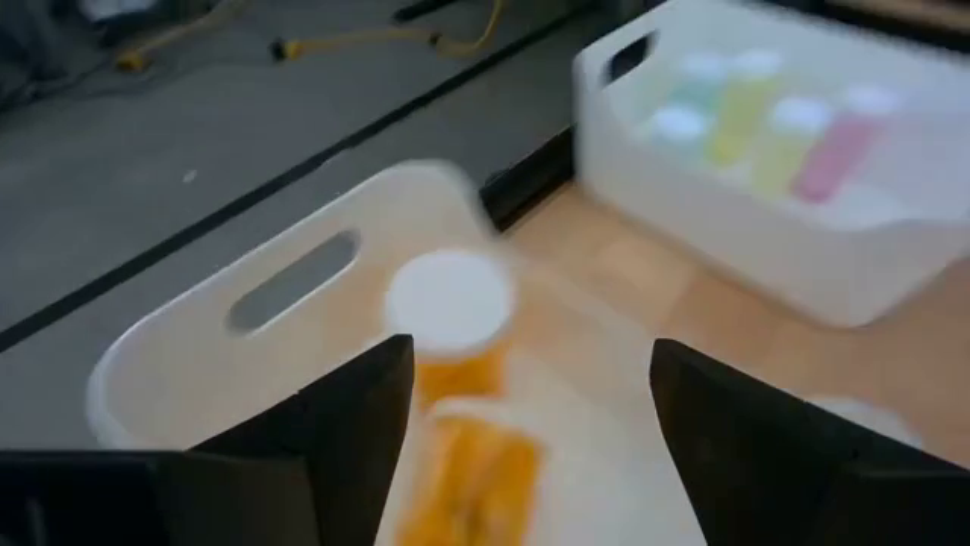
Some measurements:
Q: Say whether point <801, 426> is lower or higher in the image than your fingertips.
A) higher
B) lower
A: B
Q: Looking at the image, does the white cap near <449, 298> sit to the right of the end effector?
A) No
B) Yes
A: A
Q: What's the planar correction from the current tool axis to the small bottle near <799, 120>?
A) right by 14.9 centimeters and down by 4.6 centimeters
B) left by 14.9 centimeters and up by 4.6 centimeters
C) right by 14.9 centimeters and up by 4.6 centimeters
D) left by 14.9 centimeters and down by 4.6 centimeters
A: C
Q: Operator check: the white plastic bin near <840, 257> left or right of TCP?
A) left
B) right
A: B
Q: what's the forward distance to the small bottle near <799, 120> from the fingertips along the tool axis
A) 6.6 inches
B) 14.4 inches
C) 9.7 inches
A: A
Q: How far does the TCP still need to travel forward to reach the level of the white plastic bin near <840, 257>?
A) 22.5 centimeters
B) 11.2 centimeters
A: B
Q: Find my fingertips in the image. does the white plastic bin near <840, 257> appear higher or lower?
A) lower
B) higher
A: B
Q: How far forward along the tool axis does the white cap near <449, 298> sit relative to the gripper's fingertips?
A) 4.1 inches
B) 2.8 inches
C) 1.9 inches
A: B
